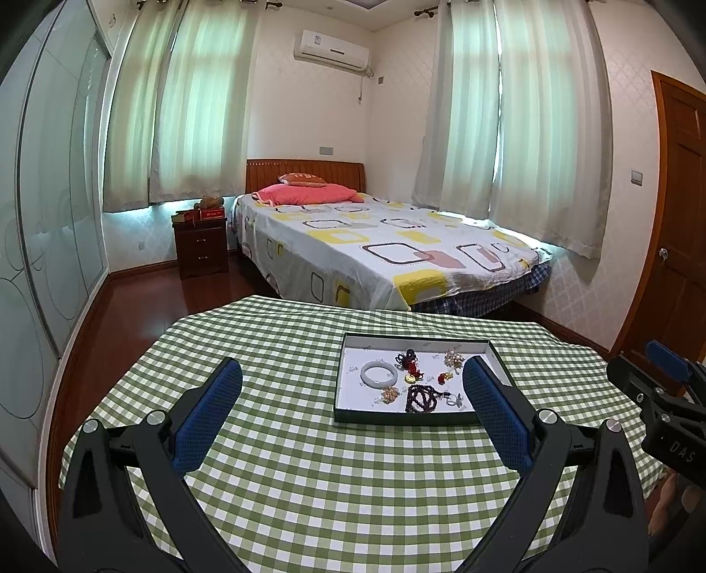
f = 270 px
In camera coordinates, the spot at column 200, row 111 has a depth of 173.4 centimetres.
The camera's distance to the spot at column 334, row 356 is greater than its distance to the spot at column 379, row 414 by 16.9 centimetres.
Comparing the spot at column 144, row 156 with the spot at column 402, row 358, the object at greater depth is the spot at column 144, row 156.
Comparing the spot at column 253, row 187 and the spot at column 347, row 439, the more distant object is the spot at column 253, row 187.
